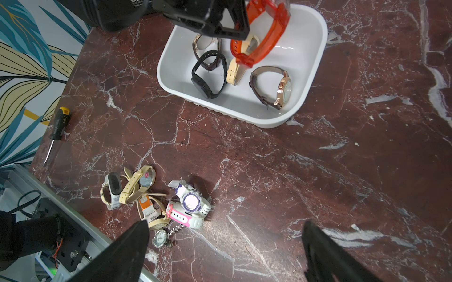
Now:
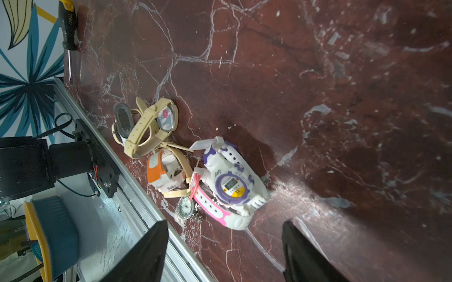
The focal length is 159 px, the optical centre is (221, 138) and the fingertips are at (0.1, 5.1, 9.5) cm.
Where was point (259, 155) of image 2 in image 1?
[204, 187]
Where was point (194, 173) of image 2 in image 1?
[169, 204]
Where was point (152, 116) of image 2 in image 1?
[140, 176]
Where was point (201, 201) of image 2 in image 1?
[174, 216]
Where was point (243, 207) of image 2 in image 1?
[198, 213]
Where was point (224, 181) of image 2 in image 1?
[187, 198]
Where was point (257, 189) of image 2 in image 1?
[204, 201]
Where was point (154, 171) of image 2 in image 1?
[145, 203]
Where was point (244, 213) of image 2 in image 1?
[198, 216]
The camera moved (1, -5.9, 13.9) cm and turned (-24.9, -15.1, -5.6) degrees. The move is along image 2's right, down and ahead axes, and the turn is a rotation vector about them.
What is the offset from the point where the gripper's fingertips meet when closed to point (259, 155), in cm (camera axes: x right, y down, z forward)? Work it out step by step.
Same point in image 1: (204, 187)
Lens distortion: small, but non-square pixels can throw off triangulation
Depth ≈ 14.4 cm
Right of the camera = (x - centre x) × depth / focal length = (259 - 221) × 14.4 / 159 = 3.4 cm
Down from the camera = (y - centre y) × depth / focal length = (155 - 138) × 14.4 / 159 = 1.5 cm
Offset = (right, down, depth) - fingertips = (3.4, 1.5, 14.4) - (0.1, 5.1, 9.5) = (3.3, -3.6, 4.9) cm
Would the fingertips close on that exact spot? no
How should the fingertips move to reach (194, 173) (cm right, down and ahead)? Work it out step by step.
Same point in image 1: (169, 204)
Lens distortion: small, but non-square pixels can throw off triangulation
Depth ≈ 15.1 cm
Right of the camera ≈ -2.6 cm
Down from the camera ≈ 3.1 cm
Offset = (right, down, depth) - fingertips = (-2.6, 3.1, 15.1) - (0.1, 5.1, 9.5) = (-2.7, -2.0, 5.6) cm
Would the fingertips close on that exact spot? no
